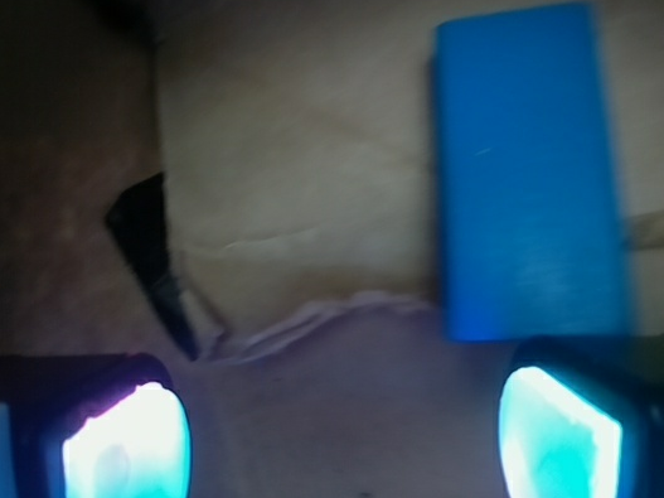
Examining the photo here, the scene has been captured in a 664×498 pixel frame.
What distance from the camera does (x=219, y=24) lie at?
106 mm

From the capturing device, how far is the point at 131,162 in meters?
0.106

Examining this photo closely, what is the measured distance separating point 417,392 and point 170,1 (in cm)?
12.0

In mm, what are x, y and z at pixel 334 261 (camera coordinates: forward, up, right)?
(99, -3, 1)

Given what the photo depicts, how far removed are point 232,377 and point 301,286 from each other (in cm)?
3.2

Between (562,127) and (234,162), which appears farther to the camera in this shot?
(234,162)

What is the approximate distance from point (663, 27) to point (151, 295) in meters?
0.140

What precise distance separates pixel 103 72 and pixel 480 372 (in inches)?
4.65

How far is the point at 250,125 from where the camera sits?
4.10 inches

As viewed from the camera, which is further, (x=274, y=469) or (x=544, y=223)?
(x=274, y=469)

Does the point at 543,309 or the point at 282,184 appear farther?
the point at 282,184

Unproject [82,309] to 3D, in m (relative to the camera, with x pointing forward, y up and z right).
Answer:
(0.097, -0.015, -0.060)

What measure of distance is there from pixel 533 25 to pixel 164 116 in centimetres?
9.0

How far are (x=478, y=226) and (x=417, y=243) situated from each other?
2.1 cm

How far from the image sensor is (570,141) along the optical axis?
0.075 metres

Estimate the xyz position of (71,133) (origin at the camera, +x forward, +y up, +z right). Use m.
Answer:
(0.093, 0.027, -0.061)

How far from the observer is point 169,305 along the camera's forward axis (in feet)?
0.354

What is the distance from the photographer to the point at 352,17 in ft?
0.329

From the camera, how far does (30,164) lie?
84 millimetres

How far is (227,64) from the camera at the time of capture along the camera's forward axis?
10.6 centimetres

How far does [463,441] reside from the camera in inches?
3.85
